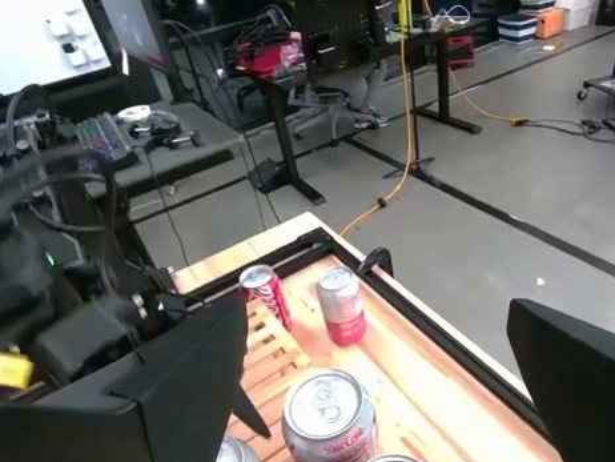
I'm curious how wide the white canned beverage at (341, 301) is. Report lengths in cm. Tell me briefly.
Around 6.1 centimeters across.
How far is the can at (329, 408) from where the picture was taken? Report lengths in cm. Tell me briefly.
28.4 centimeters, roughly.
The white canned beverage at (341, 301) is how far from the can at (329, 408)? Report lengths in cm. Tell me briefly.
roughly 35.7 centimeters
Could you tell me how long the white canned beverage at (341, 301) is in the real world? Report lengths in cm. Tell me briefly.
Around 12.7 centimeters, longest side.
